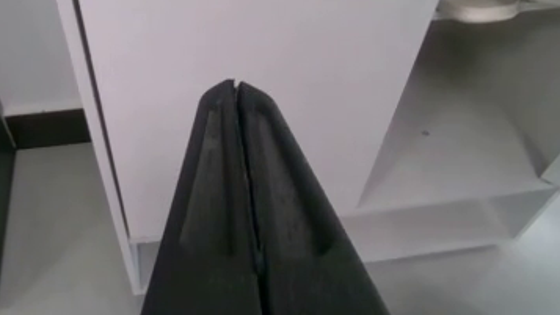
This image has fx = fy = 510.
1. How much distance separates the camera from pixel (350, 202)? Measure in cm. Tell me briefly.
By my estimate, pixel (350, 202) is 56.8 cm from the camera.
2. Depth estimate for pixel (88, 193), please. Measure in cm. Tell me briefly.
Along the camera's viewing axis, pixel (88, 193) is 68.3 cm out.
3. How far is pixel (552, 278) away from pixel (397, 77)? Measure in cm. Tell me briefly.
distance from pixel (552, 278) to pixel (397, 77) is roughly 43.6 cm
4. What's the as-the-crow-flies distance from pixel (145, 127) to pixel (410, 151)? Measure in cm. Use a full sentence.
Measured point to point, pixel (145, 127) and pixel (410, 151) are 34.6 cm apart.
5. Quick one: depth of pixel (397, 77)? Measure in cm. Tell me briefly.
Pixel (397, 77) appears at a camera distance of 43.1 cm.
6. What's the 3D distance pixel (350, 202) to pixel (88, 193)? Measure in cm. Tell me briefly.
As the crow flies, pixel (350, 202) to pixel (88, 193) is 35.5 cm.
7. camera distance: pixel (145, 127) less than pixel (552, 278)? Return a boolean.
true
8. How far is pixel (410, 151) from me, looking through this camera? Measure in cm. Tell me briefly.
The camera sees pixel (410, 151) at a depth of 63.1 cm.
